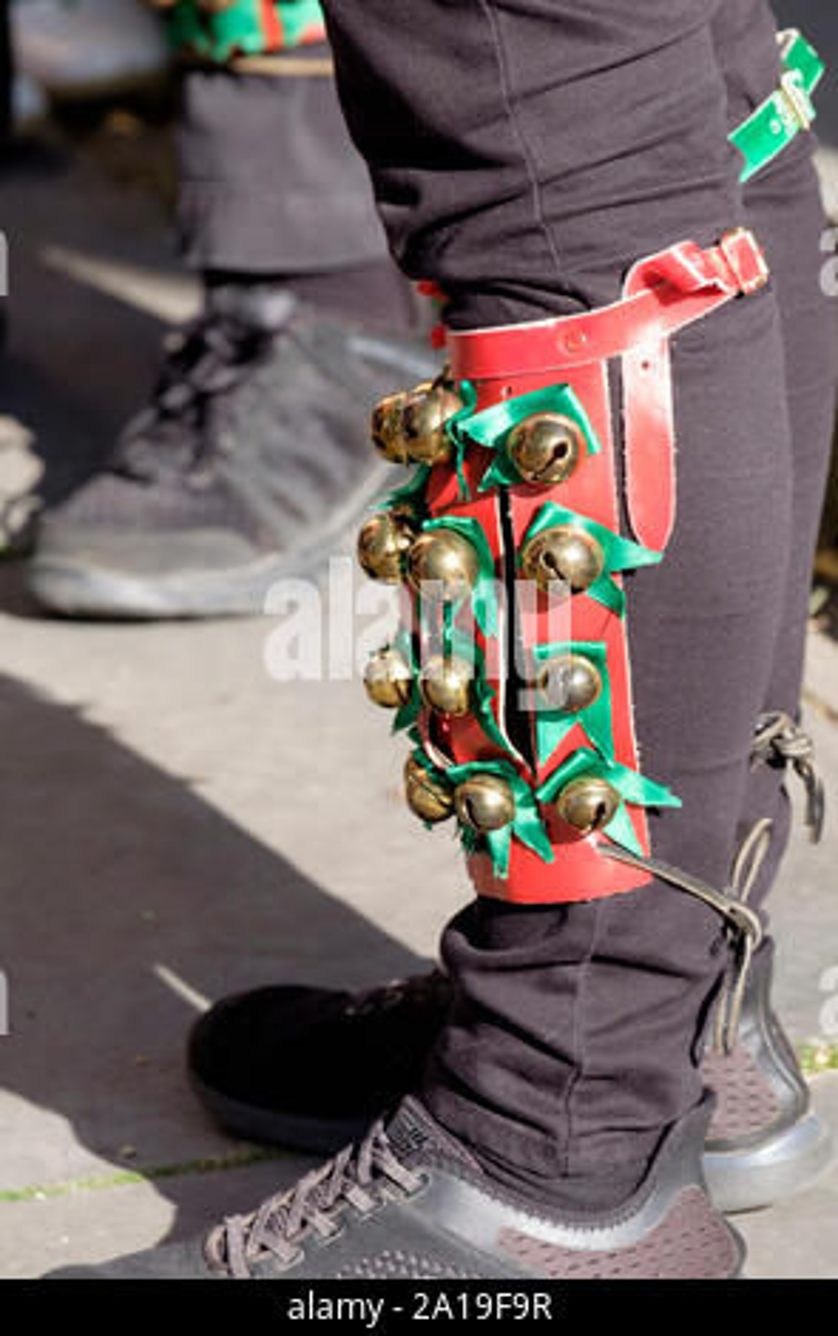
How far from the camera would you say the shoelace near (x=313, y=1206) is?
1.4 m
